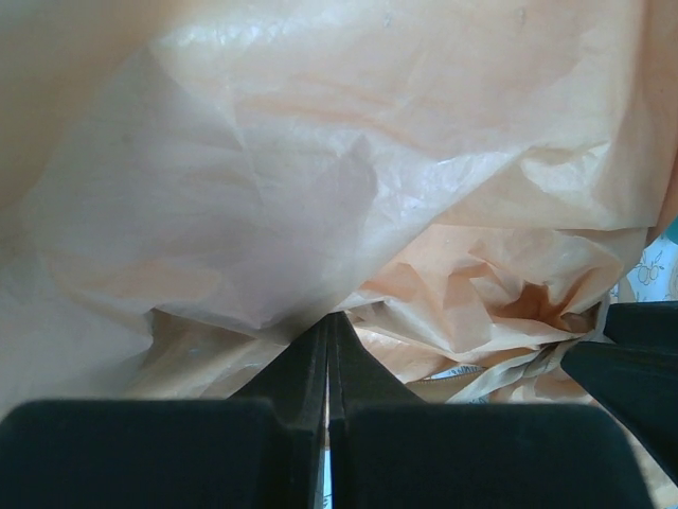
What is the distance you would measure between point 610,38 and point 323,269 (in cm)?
9.0

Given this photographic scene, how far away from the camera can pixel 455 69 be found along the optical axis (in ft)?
0.355

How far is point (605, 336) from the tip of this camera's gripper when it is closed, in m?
0.104

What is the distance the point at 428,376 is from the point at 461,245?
0.052 meters

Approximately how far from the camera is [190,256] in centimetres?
10.9

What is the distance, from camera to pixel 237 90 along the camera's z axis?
0.313ft

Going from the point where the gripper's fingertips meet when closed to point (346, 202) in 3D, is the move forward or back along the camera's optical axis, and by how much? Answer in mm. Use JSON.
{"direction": "back", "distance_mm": 41}

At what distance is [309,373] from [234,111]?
0.057 metres

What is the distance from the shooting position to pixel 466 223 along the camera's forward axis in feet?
0.418

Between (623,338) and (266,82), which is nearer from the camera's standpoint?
(266,82)

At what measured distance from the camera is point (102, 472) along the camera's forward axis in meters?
0.030

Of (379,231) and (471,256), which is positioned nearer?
(379,231)

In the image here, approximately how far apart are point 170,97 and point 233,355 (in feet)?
0.217

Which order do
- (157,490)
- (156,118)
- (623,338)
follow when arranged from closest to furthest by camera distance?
(157,490) < (156,118) < (623,338)

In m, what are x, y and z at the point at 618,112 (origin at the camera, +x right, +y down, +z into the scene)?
(0.071, -0.036, 0.115)

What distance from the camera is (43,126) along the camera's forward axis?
96 millimetres

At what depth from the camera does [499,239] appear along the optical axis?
13.6cm

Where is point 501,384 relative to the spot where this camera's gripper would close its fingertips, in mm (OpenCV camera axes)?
(61, 26, 14)

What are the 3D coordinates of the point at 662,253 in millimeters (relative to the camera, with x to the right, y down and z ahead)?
(182, 0, 254)

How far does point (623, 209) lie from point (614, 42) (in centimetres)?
4.4

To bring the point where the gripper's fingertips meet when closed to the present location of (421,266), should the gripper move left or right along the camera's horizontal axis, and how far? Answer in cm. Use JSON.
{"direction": "right", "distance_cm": 2.7}

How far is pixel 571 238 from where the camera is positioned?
0.436 feet

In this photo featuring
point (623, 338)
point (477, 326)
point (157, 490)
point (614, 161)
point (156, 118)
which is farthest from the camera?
point (623, 338)

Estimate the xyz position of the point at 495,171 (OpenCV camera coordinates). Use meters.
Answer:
(0.040, -0.021, 0.116)

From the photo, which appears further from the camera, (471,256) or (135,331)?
(471,256)

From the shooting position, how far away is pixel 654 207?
0.132 metres
